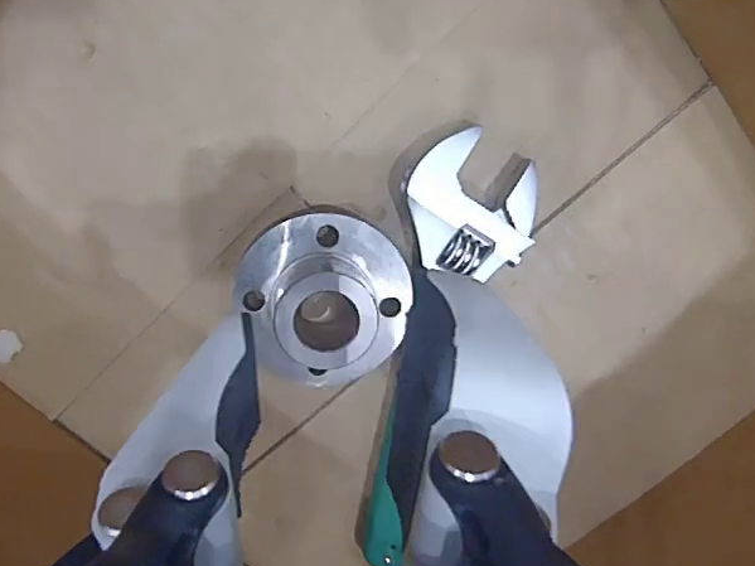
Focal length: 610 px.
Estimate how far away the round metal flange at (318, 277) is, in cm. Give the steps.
Physical size ≈ 5.1 cm
Edges: (295, 216), (357, 377)
Size in the image = √((357 − 295)² + (377 − 216)²) = 173 px
Depth = focal length × physical size ÷ size in the image = 610 × 5.1 ÷ 173 = 18.0 cm
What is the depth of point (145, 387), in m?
0.20
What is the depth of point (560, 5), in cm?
16.4
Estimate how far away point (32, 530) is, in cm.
16.7
